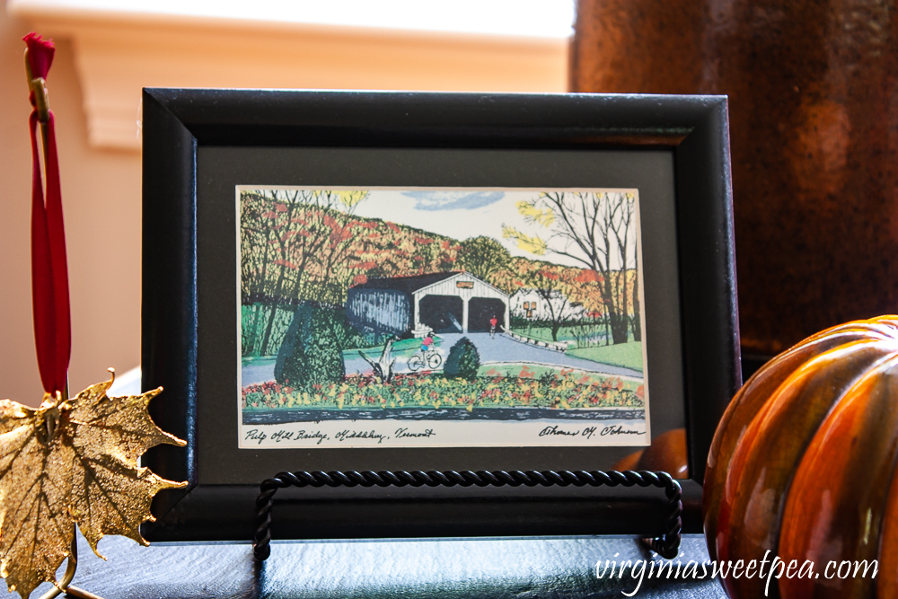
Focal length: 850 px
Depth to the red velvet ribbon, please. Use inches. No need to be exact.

about 11 in

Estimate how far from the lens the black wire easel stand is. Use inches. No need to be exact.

about 12 in

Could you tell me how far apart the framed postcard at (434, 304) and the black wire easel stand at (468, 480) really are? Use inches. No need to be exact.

about 3 in

